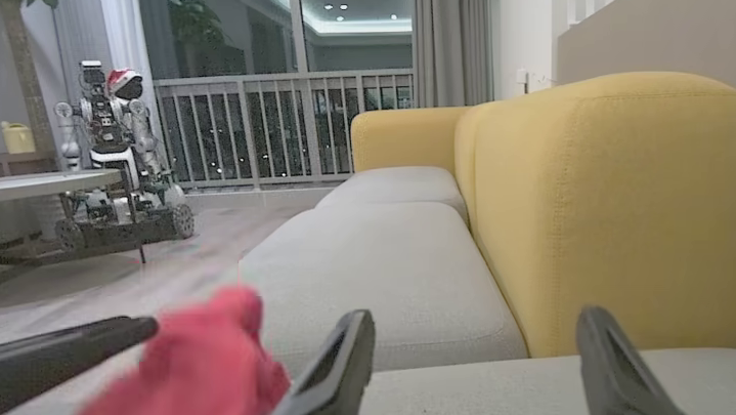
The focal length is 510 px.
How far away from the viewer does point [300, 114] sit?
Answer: Approximately 407.1 centimeters
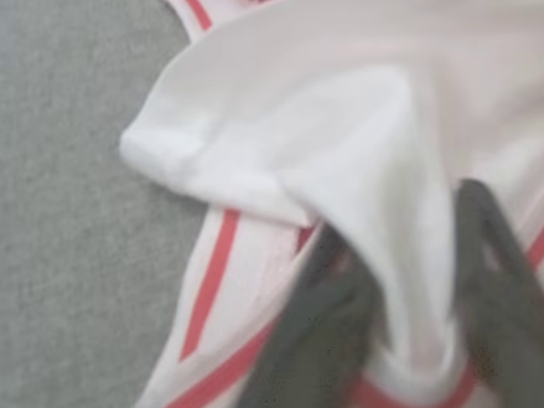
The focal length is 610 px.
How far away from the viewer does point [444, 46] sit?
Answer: Approximately 11.0 centimeters
